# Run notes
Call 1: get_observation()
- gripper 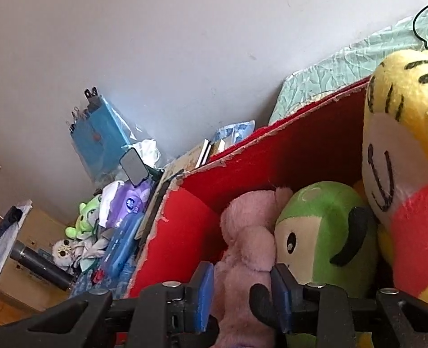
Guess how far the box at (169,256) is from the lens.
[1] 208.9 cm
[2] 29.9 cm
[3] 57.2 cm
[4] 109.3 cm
2
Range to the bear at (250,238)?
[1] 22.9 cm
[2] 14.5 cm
1
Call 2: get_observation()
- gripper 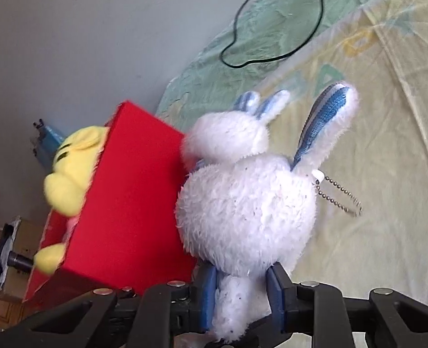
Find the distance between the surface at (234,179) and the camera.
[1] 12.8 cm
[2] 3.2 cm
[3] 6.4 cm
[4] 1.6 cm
1
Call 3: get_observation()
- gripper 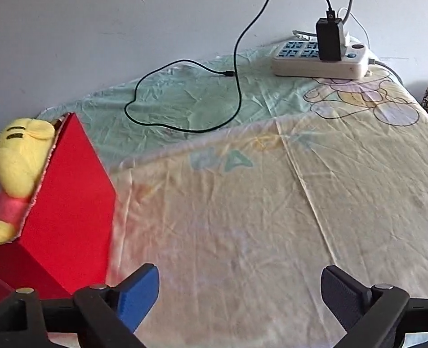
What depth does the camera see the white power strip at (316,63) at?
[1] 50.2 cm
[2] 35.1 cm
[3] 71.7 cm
1
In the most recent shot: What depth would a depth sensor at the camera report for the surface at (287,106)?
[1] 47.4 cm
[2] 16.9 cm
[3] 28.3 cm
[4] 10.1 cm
1
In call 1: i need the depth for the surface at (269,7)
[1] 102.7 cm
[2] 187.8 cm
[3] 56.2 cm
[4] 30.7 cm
3
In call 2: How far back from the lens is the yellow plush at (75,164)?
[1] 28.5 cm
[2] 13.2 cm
1
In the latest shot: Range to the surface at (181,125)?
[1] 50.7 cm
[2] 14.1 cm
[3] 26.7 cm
1
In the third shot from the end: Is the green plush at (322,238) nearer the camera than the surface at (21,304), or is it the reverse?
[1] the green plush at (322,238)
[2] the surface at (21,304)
1
